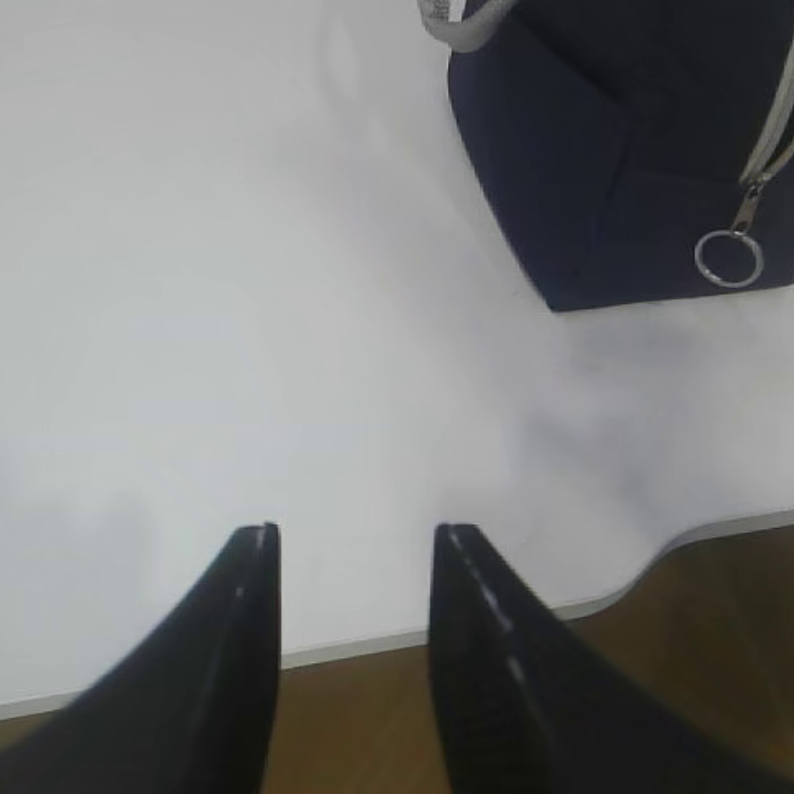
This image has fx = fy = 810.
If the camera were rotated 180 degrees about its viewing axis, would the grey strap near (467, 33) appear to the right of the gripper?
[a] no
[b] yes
[a]
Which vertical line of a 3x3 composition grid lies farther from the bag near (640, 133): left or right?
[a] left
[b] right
[a]
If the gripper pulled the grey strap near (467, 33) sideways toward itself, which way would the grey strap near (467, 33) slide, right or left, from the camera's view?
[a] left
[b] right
[a]
